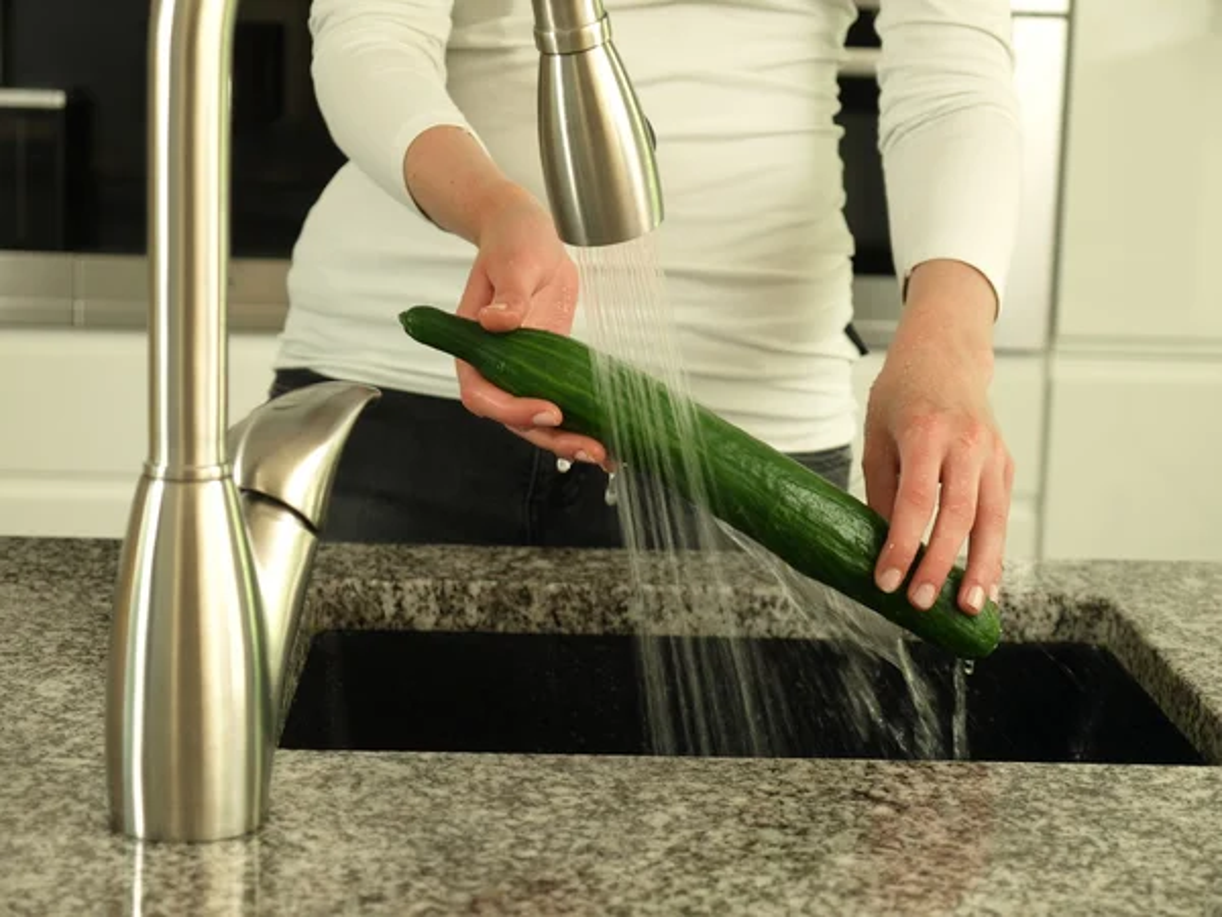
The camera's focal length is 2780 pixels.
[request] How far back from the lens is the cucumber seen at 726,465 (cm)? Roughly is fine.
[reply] ~132 cm.
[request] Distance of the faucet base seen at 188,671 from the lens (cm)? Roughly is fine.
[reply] ~109 cm.
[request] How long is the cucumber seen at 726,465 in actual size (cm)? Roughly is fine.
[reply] ~32 cm.
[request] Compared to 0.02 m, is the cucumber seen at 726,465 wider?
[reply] Yes.
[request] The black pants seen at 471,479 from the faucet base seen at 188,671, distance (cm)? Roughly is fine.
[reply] ~65 cm.
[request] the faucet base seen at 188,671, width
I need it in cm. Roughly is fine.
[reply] ~6 cm.
